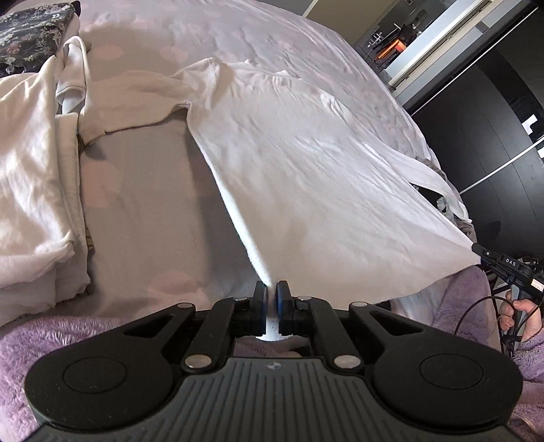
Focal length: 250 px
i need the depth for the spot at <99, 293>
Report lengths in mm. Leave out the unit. 228
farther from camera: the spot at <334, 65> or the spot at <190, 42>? spot at <334, 65>
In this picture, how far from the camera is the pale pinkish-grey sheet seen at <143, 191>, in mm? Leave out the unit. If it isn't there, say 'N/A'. 302
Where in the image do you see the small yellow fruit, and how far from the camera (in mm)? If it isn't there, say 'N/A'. N/A
